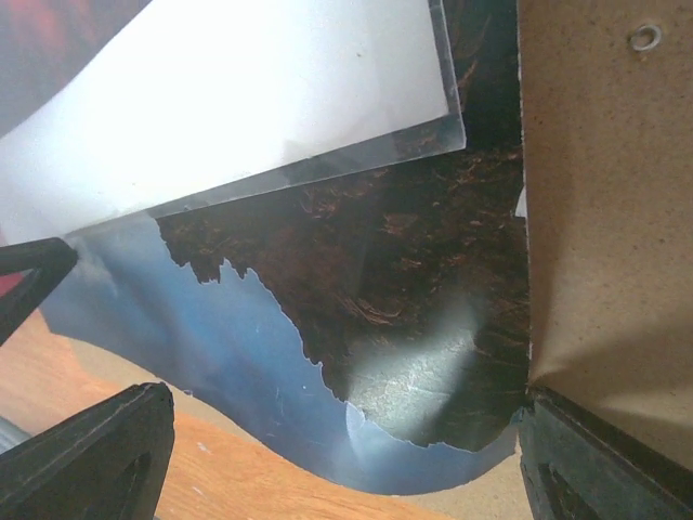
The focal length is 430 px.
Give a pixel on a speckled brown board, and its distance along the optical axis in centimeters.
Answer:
[596, 217], 7.7 centimeters

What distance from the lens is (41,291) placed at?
0.660 feet

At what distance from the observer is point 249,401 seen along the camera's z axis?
0.542ft

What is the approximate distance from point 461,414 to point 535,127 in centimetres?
7.2

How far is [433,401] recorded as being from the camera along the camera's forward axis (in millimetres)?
112

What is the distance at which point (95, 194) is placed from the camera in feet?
0.564

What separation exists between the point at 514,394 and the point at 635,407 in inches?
0.93

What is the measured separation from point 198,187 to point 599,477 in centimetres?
12.2

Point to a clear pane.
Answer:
(326, 167)

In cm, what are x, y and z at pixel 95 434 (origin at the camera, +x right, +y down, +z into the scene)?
(-4.0, 2.8, 6.7)

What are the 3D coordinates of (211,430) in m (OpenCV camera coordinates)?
(-0.062, 0.082, 0.200)

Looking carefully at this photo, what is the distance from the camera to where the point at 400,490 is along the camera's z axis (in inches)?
5.32

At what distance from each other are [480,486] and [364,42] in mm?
118

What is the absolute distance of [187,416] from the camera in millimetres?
209

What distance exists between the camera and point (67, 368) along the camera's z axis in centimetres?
28.8

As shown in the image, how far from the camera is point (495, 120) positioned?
7.8 centimetres

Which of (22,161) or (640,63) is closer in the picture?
(640,63)

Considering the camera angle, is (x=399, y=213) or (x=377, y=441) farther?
(x=377, y=441)

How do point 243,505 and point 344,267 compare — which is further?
point 243,505
